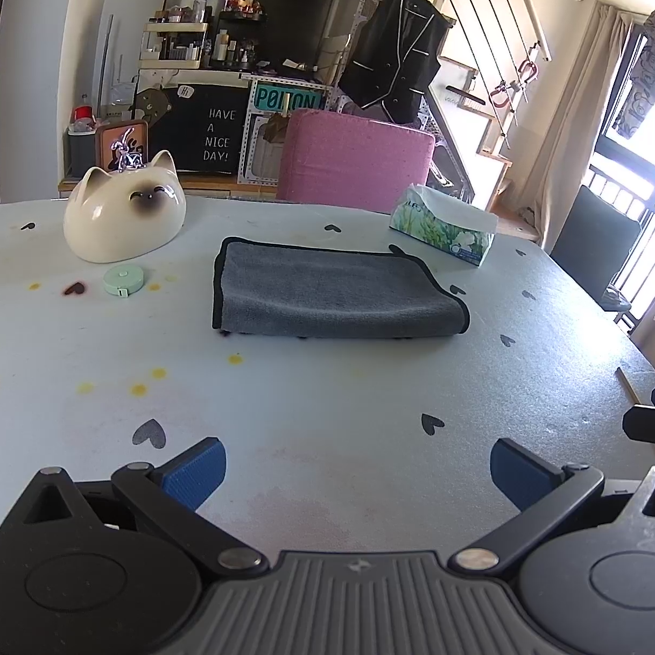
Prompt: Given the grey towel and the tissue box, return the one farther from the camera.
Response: tissue box

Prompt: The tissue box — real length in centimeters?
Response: 17.3

